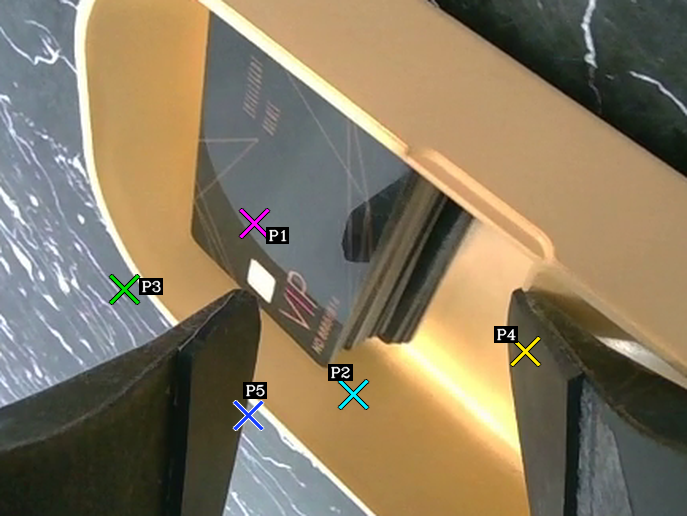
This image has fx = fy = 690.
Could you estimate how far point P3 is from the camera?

about 0.336 meters

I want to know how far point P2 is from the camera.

about 0.182 meters

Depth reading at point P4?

about 0.123 meters

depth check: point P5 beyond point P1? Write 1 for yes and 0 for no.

1

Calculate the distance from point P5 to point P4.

about 0.203 meters

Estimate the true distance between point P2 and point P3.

about 0.187 meters

